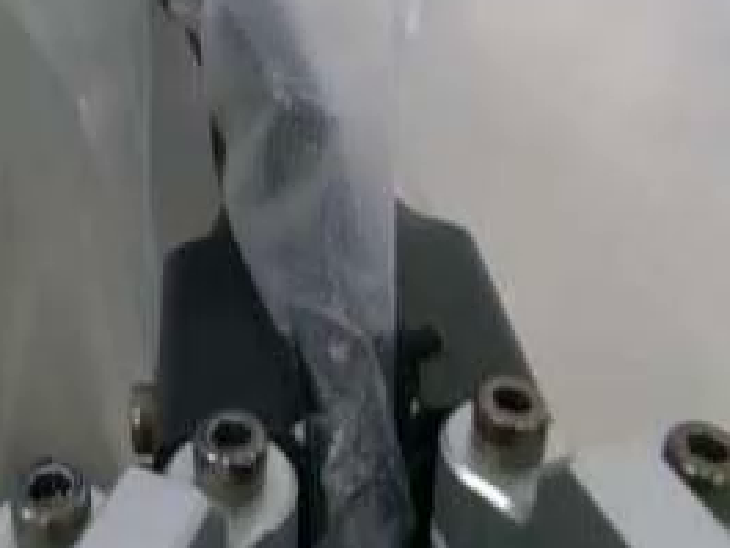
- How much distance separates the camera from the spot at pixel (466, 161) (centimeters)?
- 38.0 cm
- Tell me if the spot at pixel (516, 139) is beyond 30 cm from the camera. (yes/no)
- yes
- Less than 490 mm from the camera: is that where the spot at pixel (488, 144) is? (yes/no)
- yes
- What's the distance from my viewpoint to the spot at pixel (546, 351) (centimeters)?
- 40.3 cm
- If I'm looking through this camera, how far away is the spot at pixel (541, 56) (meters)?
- 0.358 m
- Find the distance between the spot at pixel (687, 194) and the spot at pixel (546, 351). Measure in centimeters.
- 7.6 cm
